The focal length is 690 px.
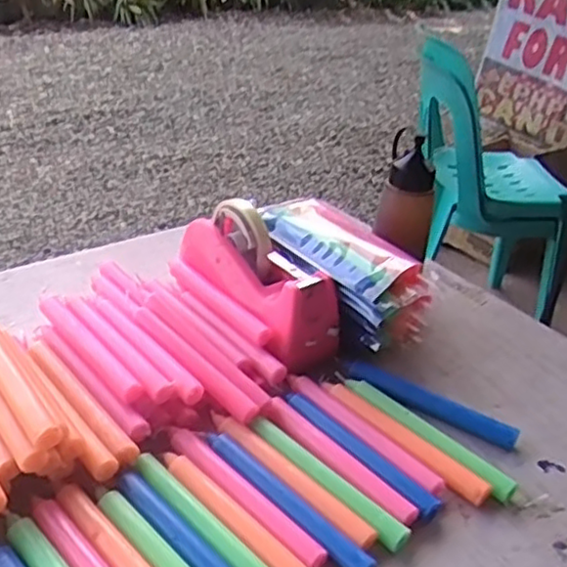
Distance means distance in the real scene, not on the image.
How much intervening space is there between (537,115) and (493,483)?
200.6 centimetres

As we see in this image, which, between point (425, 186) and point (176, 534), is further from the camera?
point (425, 186)

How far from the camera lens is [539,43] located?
2.123 m

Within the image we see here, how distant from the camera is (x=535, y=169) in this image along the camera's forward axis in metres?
1.817

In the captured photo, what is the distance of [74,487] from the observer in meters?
0.490

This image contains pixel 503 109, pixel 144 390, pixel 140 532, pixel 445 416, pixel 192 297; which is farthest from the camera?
pixel 503 109

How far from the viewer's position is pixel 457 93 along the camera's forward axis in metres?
1.507

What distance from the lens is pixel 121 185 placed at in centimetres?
239.4

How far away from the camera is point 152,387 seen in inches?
21.34

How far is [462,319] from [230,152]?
2046mm

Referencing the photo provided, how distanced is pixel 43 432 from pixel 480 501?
0.324 metres

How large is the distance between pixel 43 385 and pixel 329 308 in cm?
25.8

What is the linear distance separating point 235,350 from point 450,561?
244mm

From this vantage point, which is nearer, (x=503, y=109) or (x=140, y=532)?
(x=140, y=532)

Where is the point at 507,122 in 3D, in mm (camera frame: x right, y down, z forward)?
(776, -556, 2410)

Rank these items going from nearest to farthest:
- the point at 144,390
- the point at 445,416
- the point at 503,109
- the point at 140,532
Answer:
the point at 140,532, the point at 144,390, the point at 445,416, the point at 503,109

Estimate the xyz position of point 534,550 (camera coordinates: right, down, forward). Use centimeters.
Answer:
(18.4, 19.6, 51.2)

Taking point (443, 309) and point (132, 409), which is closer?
point (132, 409)

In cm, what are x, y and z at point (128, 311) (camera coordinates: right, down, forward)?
(-13.9, 2.5, 61.8)

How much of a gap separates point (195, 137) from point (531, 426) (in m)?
2.332

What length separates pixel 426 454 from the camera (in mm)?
559

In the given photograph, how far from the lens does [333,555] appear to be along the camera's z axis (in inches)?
18.41

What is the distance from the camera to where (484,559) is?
1.631 ft
